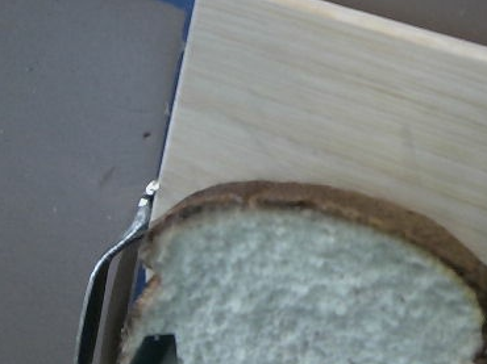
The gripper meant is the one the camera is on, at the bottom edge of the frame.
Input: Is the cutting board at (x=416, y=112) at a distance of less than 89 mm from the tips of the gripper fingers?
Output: Yes
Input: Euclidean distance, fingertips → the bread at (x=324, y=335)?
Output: 1.3 cm away.
